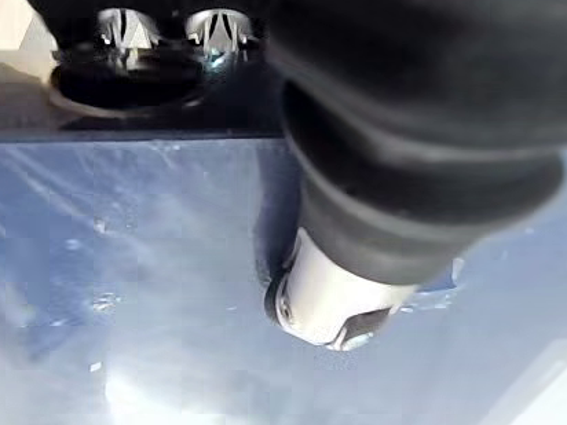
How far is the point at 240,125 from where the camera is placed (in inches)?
3.04

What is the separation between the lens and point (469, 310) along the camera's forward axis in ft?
0.406

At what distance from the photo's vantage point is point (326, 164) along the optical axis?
0.207 ft

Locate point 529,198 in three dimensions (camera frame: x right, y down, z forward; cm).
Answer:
(3.5, -0.2, 6.5)

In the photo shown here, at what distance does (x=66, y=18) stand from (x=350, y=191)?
57 millimetres

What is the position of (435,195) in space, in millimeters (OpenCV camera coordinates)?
(21, -2, 61)

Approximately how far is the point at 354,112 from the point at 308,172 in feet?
0.042

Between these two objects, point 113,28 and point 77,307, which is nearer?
point 113,28

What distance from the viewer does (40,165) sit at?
75 mm

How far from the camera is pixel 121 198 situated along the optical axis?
0.081 m

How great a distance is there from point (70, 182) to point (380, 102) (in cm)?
5.8

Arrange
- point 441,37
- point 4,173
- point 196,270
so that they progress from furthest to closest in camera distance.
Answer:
point 196,270 → point 4,173 → point 441,37

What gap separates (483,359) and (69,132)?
140 millimetres

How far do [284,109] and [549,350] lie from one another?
0.129 meters

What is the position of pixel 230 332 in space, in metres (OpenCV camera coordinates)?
(-0.015, 0.033, 0.114)

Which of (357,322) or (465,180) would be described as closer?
(465,180)

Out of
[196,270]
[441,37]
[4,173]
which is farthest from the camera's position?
[196,270]

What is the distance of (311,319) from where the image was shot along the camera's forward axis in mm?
92

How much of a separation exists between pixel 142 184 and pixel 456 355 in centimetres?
11.4

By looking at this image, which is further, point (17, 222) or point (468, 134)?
point (17, 222)

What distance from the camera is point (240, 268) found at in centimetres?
9.8

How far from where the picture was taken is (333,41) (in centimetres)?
5.5

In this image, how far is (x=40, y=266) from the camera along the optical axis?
0.287ft
